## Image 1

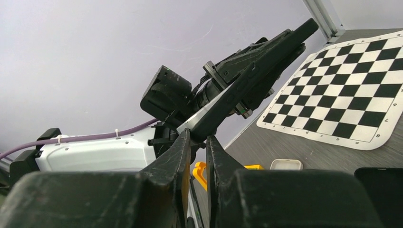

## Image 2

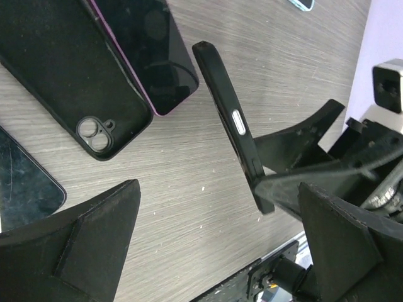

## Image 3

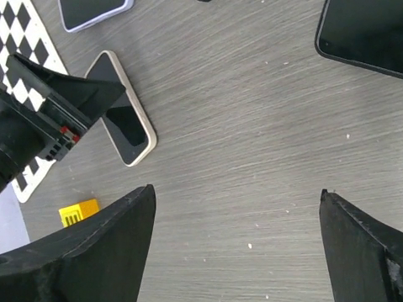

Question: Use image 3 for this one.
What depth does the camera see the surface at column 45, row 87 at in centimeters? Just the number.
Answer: 38.1

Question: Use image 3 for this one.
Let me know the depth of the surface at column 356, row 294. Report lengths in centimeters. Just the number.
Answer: 9.6

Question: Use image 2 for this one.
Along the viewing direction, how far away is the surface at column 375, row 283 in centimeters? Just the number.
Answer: 7.0

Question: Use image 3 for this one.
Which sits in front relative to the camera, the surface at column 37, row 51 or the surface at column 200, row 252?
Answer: surface at column 200, row 252

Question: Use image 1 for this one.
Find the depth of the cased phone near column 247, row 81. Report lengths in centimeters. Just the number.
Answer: 18.2

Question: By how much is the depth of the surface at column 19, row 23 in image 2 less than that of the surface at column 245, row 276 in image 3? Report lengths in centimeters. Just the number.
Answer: 22.3

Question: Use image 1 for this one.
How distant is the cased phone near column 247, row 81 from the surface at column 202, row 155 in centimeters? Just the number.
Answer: 63.2

